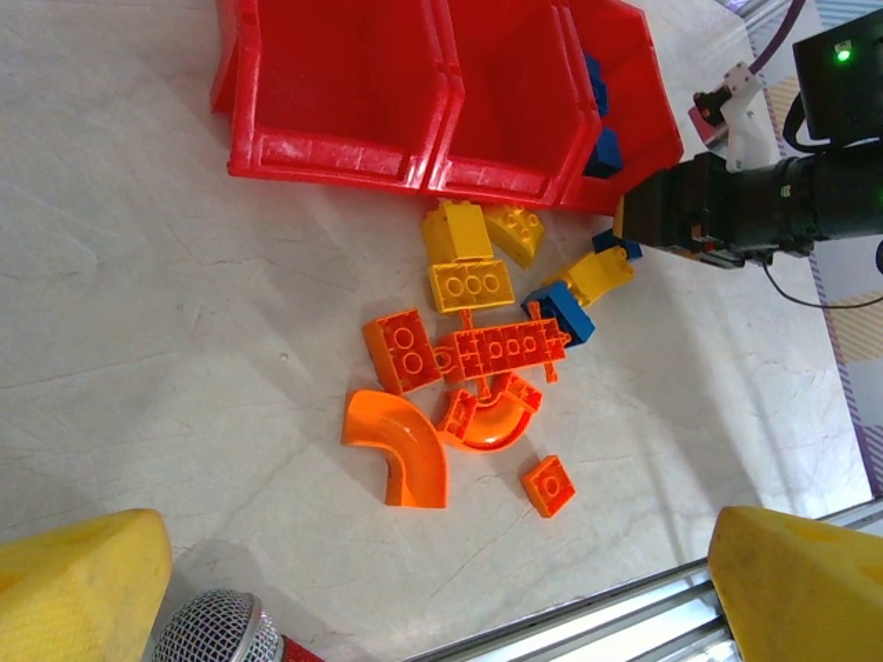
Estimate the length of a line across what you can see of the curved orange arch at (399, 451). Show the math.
Physical size: about 8.5 cm
Endpoints: (357, 392), (440, 507)
Apparent size = sqrt((440 - 357)^2 + (507 - 392)^2) = 142 px
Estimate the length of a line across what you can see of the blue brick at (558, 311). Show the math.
Physical size: about 5.3 cm
Endpoints: (536, 289), (587, 340)
Apparent size = sqrt((587 - 536)^2 + (340 - 289)^2) = 72 px
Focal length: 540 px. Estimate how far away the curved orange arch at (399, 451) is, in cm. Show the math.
Distance from the camera = focal length * physical size / apparent size = 540 * 8.5 / 142 = 32.3 cm
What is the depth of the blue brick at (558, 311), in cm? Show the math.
Distance from the camera = focal length * physical size / apparent size = 540 * 5.3 / 72 = 39.8 cm
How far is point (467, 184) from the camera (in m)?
0.371
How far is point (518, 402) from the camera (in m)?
0.372
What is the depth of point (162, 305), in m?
0.281
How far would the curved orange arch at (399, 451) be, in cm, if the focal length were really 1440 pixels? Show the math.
Distance from the camera = focal length * physical size / apparent size = 1440 * 8.5 / 142 = 86.2 cm
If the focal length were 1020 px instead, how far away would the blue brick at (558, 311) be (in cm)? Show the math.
Distance from the camera = focal length * physical size / apparent size = 1020 * 5.3 / 72 = 75.1 cm
